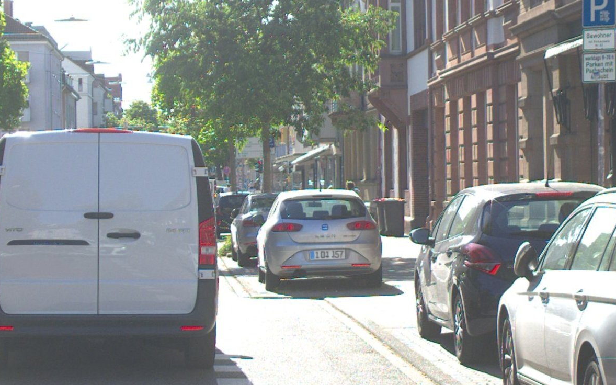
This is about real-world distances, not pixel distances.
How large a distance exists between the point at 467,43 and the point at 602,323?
111 feet

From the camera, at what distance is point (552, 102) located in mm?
33742

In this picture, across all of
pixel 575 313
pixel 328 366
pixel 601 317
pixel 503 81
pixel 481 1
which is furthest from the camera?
pixel 481 1

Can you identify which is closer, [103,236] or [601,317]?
[601,317]

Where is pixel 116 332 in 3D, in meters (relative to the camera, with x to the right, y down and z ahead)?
(-1.39, 1.02, 13.02)

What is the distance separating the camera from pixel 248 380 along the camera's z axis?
13.5 metres

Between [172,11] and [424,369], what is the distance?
2752 cm

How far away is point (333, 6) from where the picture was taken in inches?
1586

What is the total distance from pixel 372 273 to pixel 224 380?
13.0 m

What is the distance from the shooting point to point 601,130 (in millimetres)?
30505

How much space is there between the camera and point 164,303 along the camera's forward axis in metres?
13.2

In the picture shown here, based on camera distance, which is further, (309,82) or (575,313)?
(309,82)

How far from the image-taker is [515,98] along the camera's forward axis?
37.4 metres

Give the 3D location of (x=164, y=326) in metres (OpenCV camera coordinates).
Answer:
(-1.05, 0.97, 13.08)

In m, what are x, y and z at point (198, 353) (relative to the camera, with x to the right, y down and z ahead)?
(-0.80, 1.17, 13.12)

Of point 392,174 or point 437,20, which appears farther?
point 392,174

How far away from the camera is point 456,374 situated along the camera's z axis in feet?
46.2

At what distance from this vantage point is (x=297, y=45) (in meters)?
38.3

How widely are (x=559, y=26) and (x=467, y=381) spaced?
63.7 feet

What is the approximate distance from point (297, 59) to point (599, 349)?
31.5 m

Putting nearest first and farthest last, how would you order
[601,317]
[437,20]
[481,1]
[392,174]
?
[601,317]
[481,1]
[437,20]
[392,174]

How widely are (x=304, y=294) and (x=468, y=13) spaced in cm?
1954

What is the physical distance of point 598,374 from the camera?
933 centimetres
